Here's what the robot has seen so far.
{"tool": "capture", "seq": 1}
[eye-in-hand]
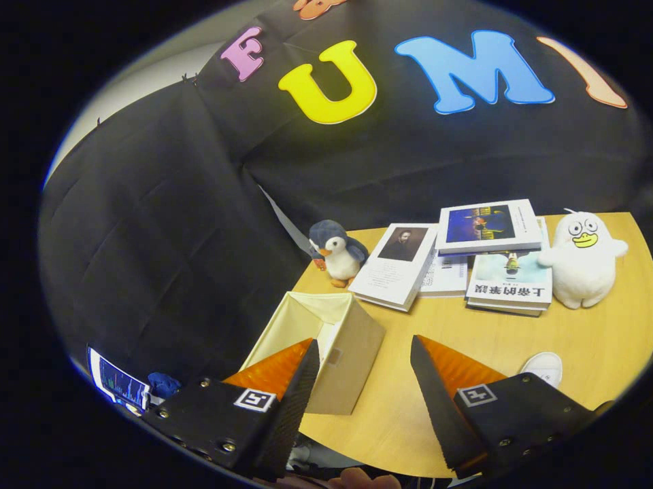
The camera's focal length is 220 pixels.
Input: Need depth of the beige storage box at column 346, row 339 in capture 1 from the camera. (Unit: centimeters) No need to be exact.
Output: 37 centimeters
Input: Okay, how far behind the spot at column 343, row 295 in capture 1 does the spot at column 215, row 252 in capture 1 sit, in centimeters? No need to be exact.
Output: 64 centimeters
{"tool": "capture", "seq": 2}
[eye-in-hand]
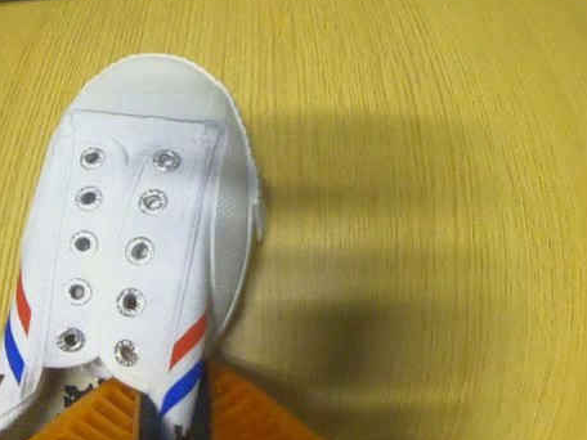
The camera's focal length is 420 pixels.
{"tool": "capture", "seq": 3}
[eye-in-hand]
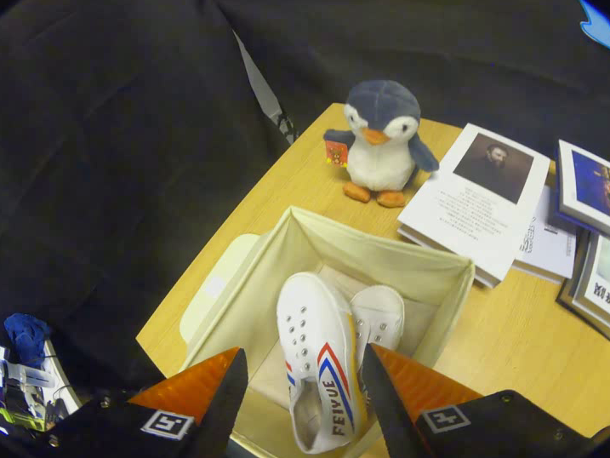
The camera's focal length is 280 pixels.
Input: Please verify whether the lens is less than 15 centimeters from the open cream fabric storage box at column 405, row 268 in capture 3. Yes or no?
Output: No
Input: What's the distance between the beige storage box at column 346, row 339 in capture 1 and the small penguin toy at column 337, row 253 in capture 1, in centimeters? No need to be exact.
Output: 30 centimeters
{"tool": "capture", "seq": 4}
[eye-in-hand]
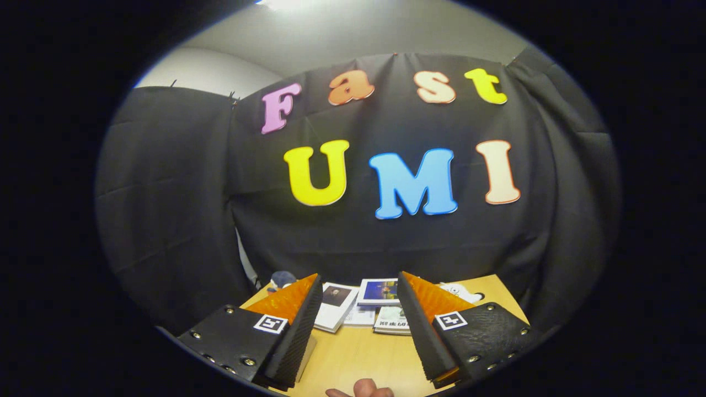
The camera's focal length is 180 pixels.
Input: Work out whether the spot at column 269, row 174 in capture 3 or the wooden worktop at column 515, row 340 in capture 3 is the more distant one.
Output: The spot at column 269, row 174 in capture 3
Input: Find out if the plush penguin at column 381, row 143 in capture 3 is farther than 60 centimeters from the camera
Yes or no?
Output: No
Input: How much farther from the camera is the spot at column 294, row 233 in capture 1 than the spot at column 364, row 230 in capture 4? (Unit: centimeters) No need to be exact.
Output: 56 centimeters
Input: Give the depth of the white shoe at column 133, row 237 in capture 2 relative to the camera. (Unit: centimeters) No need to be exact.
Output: 13 centimeters
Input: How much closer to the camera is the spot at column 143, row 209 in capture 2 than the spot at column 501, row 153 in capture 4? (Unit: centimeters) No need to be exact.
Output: 46 centimeters
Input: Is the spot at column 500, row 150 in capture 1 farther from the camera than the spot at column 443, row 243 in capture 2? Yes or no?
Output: Yes
